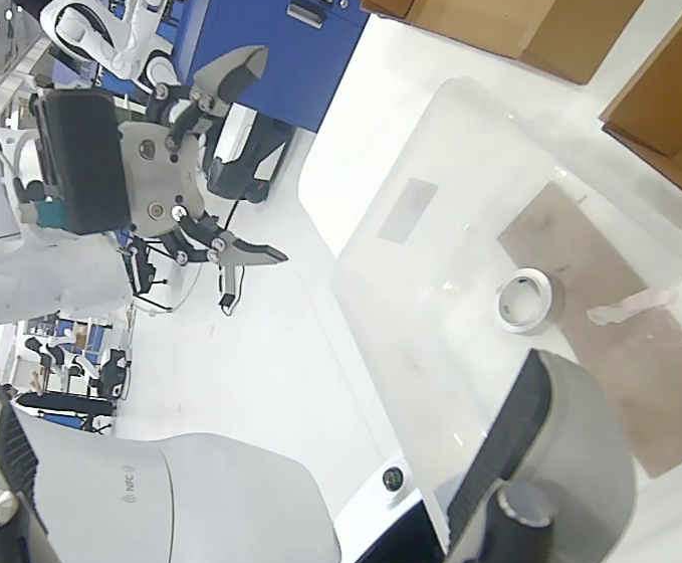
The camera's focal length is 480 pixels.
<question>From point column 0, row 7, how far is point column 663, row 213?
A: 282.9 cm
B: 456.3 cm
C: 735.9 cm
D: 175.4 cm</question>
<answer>C</answer>
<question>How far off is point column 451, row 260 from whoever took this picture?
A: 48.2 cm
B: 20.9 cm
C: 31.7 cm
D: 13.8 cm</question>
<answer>A</answer>
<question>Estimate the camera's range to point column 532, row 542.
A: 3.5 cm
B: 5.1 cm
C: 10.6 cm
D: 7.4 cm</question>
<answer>D</answer>
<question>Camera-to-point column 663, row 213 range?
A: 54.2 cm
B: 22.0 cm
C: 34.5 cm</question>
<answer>C</answer>
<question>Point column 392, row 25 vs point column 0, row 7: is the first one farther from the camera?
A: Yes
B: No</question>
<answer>B</answer>
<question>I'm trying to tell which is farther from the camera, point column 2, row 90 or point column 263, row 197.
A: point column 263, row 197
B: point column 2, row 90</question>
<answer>B</answer>
